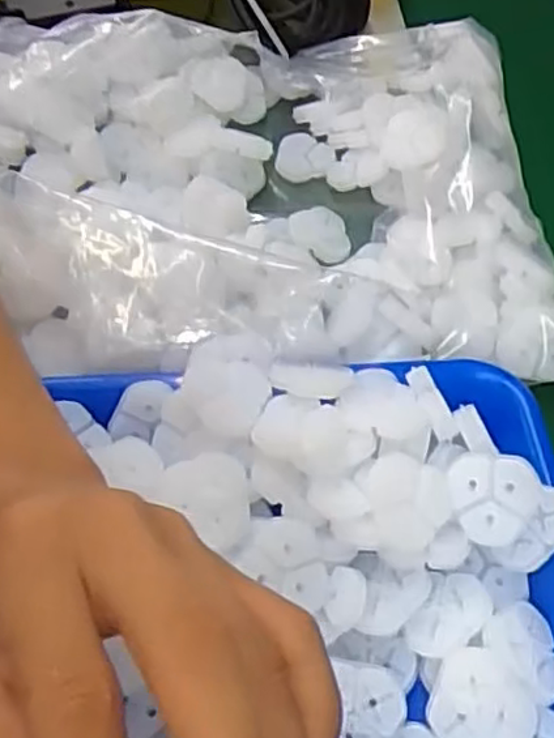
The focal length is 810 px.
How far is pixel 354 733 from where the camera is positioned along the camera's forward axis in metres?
0.29

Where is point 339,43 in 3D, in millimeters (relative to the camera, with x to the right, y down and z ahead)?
(40, -208, 503)

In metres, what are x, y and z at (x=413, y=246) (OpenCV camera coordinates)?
(0.070, -0.063, 0.409)

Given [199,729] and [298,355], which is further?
[298,355]

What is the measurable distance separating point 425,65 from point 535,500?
0.30 m

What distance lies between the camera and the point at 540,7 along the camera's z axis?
117.6 cm

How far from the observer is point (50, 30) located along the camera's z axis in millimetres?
483

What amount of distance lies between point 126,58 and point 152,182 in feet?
0.29

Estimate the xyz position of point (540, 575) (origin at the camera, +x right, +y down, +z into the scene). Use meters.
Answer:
(0.106, 0.082, 0.327)

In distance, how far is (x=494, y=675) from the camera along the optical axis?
29.6cm

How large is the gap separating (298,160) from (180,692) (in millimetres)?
390

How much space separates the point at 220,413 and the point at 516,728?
0.518 ft

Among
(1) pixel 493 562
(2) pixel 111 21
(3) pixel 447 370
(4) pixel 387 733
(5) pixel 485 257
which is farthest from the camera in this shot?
(2) pixel 111 21

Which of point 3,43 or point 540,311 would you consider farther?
point 3,43

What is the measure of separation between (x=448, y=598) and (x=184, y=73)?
13.60 inches

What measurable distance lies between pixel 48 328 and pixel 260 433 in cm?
13.3

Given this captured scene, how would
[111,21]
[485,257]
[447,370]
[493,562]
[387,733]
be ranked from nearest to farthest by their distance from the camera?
[387,733] → [493,562] → [447,370] → [485,257] → [111,21]

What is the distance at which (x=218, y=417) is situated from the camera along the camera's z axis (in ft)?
1.08

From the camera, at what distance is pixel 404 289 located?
15.90 inches

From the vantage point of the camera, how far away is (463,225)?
1.453 feet

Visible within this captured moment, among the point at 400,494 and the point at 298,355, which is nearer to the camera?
the point at 400,494

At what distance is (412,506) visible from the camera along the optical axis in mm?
317

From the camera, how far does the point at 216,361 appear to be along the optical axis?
350mm
